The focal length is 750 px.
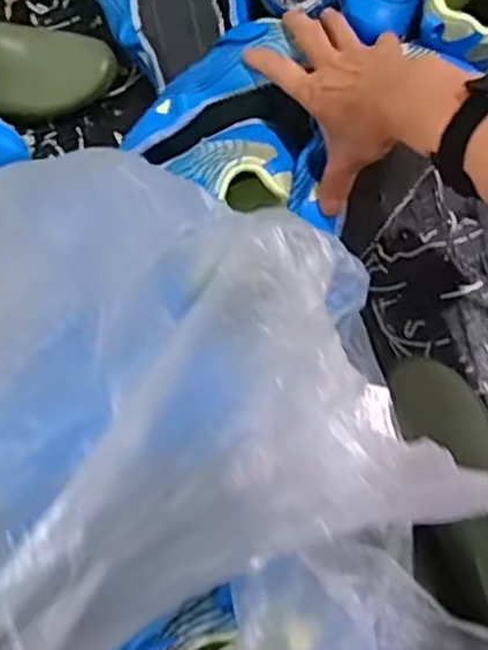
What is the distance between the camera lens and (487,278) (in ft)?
1.83

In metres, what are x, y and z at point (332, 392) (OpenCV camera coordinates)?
(0.034, 0.025, 0.275)

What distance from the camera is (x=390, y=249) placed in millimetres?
574

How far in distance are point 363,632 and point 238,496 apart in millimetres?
211

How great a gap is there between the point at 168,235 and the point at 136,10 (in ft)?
1.13

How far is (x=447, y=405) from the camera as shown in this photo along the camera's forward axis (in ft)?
1.70

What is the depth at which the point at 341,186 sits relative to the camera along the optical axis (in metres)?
0.53

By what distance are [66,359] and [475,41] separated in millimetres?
439

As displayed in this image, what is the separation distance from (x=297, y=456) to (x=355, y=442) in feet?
0.15

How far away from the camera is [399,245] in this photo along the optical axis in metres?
0.57

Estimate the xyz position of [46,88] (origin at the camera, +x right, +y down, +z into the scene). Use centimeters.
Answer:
(-15.7, -19.4, 62.9)

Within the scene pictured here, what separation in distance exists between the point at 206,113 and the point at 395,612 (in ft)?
1.20

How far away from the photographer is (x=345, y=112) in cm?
47.9

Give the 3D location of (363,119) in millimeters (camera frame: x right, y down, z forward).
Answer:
(77, -132, 468)

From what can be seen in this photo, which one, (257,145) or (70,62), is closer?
(257,145)

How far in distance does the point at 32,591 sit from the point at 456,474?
0.583 ft

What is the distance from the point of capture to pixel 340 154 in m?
0.50

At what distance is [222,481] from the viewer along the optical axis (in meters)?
0.22

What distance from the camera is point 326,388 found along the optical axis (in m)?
0.27
